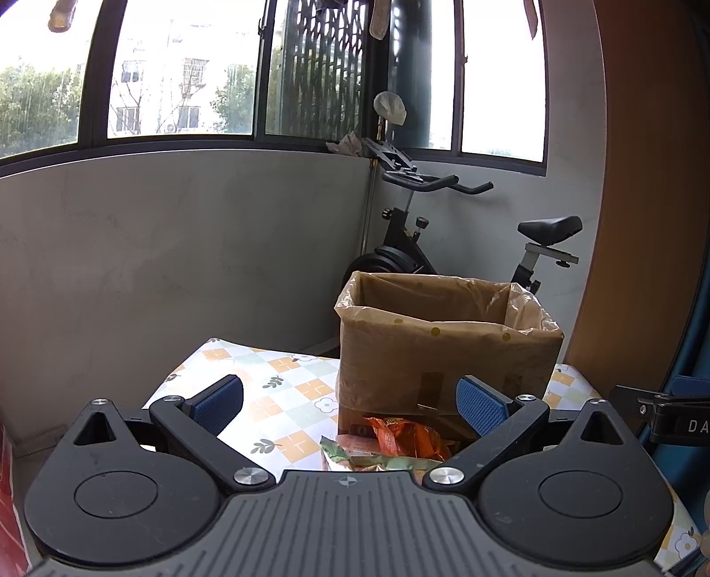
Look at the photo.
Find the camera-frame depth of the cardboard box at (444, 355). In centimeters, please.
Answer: Approximately 41.0 cm
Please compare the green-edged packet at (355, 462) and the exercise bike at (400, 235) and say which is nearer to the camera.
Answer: The green-edged packet
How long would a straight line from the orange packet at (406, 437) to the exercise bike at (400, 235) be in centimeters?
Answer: Approximately 118.9 cm
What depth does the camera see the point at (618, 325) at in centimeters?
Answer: Approximately 65.0 cm
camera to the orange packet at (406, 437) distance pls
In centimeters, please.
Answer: Approximately 36.0 cm
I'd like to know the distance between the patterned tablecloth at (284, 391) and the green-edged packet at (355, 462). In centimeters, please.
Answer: Approximately 31.1 cm
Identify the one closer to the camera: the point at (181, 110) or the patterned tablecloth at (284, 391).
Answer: The patterned tablecloth at (284, 391)
